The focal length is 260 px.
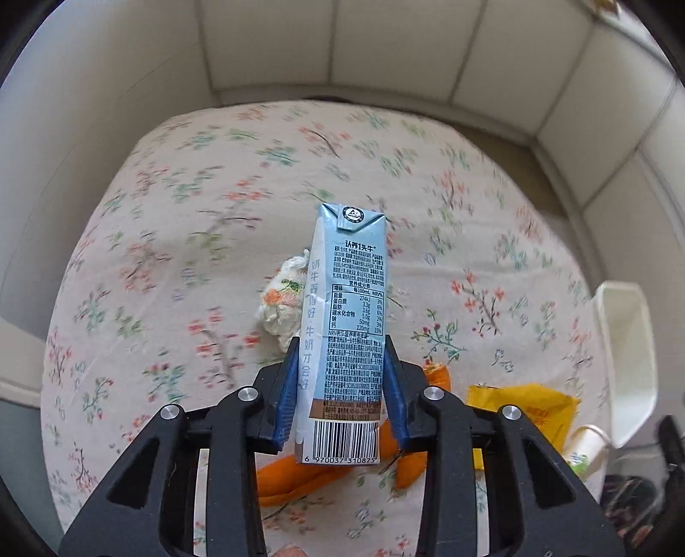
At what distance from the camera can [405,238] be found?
0.677ft

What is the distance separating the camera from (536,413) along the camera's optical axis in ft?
0.463

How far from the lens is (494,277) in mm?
205

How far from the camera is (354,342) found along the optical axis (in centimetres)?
10.1

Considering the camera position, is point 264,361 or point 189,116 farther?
point 189,116

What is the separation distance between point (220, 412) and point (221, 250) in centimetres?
14.9

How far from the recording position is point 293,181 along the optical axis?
21.5 cm

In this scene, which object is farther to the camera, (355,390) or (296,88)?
(296,88)

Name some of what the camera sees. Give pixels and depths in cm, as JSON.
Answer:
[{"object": "light blue milk carton", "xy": [348, 309], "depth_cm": 10.4}, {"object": "crumpled tissue", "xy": [280, 300], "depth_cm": 16.2}]

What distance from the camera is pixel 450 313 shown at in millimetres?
188

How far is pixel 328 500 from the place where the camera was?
4.95 inches

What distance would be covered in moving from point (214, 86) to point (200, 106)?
108 mm

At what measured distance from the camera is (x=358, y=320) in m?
0.104

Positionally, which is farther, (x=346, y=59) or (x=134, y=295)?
(x=346, y=59)

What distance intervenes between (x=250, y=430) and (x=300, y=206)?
17.6 centimetres

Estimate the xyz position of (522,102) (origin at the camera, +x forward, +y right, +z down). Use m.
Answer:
(0.603, 0.633, -0.625)

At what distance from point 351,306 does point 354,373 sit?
2.7 cm

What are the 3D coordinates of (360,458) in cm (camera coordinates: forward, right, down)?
(8.6, 0.7, 6.9)
